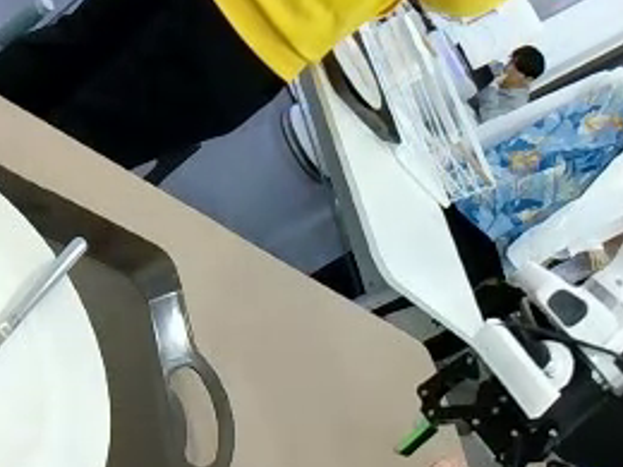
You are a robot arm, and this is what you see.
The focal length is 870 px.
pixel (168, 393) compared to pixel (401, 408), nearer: Pixel (168, 393).
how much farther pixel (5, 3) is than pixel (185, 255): 59.5 in.
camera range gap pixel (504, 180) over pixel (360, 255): 30.4 in.
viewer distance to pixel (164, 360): 26.6 in.
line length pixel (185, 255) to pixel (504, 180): 64.9 in.
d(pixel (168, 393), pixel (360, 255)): 35.7 in.
